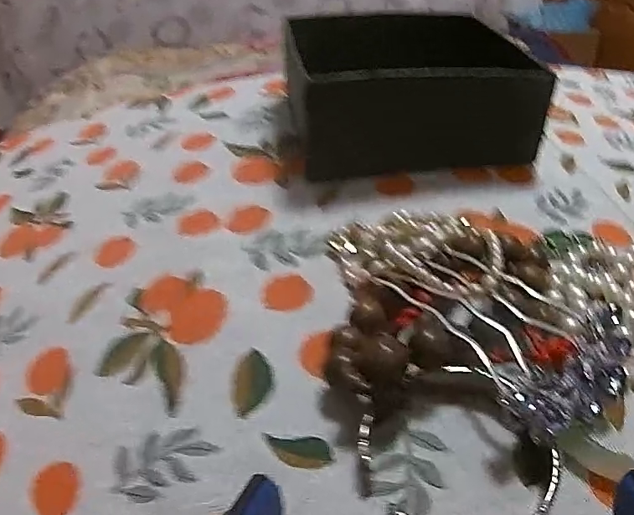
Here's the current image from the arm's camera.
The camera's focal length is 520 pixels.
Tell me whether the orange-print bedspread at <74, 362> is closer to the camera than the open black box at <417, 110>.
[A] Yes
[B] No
A
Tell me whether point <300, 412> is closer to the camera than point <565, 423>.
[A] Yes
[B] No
B
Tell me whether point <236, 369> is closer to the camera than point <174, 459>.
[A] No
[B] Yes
A
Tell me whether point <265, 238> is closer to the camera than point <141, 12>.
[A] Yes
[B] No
A
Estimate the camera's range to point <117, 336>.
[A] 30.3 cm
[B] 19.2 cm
B
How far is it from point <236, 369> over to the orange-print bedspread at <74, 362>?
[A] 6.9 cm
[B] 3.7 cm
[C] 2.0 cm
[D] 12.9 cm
A
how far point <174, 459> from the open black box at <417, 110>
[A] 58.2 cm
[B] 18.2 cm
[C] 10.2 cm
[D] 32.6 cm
B
